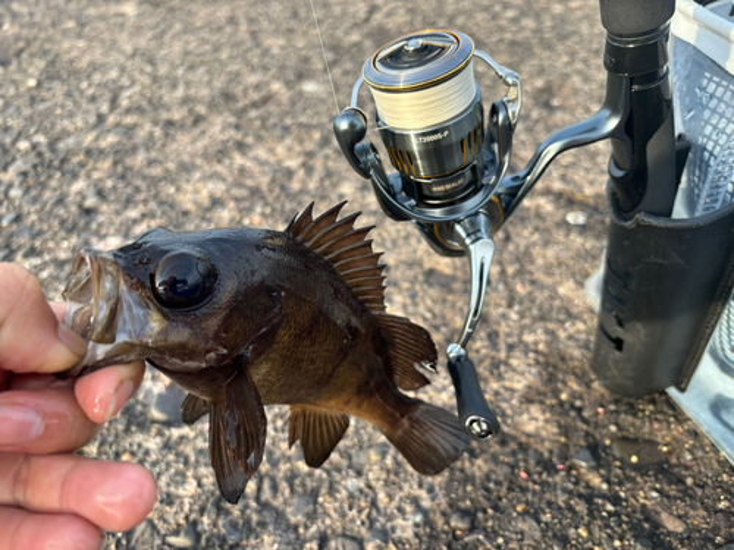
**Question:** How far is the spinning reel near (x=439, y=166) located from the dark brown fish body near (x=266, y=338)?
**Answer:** Approximately 7.7 centimetres.

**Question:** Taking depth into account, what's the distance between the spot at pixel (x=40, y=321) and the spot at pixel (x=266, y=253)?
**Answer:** Approximately 6.9 centimetres.

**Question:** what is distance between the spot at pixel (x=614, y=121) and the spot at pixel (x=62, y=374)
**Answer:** Approximately 19.0 centimetres.

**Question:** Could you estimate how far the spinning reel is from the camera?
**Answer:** Approximately 29.1 centimetres.

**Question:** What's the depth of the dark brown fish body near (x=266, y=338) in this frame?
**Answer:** Approximately 26.6 centimetres.

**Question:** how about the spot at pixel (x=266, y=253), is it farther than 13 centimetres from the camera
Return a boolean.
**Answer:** True

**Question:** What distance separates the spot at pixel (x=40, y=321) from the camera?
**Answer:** Approximately 26.8 centimetres.

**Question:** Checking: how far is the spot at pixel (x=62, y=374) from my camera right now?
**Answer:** Approximately 27.2 centimetres.

